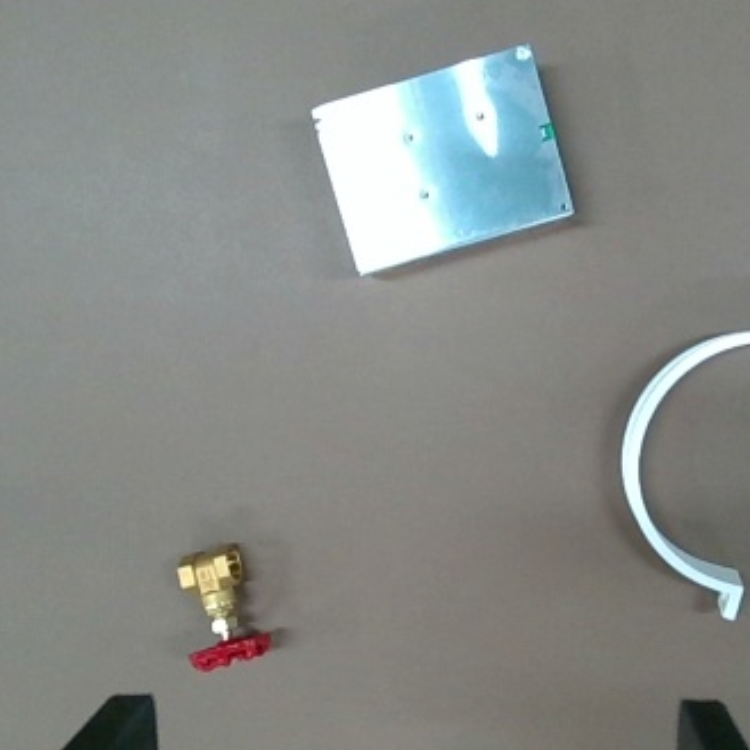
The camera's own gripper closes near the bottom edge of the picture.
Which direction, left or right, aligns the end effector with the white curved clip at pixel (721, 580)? That's right.
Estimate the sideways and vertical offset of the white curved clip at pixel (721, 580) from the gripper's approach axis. Go 16.4 centimeters to the right and 7.4 centimeters down.
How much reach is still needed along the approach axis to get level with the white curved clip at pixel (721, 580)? 37.7 centimeters more.
